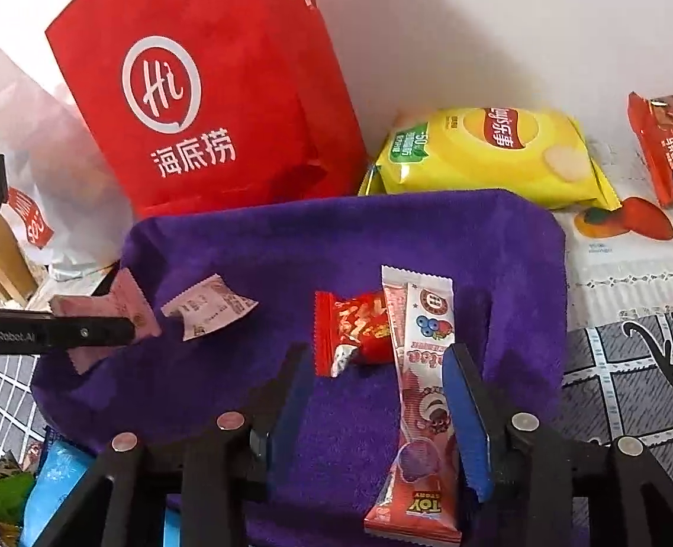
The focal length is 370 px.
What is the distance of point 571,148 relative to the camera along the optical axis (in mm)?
216

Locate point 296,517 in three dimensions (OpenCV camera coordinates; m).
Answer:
(-0.020, 0.107, 0.134)

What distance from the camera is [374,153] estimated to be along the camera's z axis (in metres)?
0.353

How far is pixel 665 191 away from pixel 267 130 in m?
0.305

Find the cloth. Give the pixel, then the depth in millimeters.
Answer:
(346, 234), 248 millimeters

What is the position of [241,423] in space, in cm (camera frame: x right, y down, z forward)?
(-2.2, 3.4, 7.6)

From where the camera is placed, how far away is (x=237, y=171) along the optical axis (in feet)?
0.883

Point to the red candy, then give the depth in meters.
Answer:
[353, 327], 0.177 meters

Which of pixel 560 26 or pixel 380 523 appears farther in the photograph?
pixel 560 26

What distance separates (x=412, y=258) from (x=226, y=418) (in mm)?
163

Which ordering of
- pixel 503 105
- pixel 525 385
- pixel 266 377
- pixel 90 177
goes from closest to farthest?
1. pixel 525 385
2. pixel 266 377
3. pixel 503 105
4. pixel 90 177

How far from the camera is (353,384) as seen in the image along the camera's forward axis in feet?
0.575

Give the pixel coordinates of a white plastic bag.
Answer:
[21, 164]

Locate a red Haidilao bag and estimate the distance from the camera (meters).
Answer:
(204, 81), 0.220 meters

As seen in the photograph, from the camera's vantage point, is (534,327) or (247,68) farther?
(247,68)

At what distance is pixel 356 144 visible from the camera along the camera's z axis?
313 millimetres

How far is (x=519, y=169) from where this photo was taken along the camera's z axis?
0.217 metres

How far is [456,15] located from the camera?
0.794ft

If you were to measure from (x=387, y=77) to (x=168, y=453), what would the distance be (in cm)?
33.0

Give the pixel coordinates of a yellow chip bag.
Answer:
(493,151)

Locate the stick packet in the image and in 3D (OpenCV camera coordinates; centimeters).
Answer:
(424, 401), at (3.3, 5.1, 13.5)

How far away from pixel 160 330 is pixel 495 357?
0.213 meters

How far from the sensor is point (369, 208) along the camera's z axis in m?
0.237
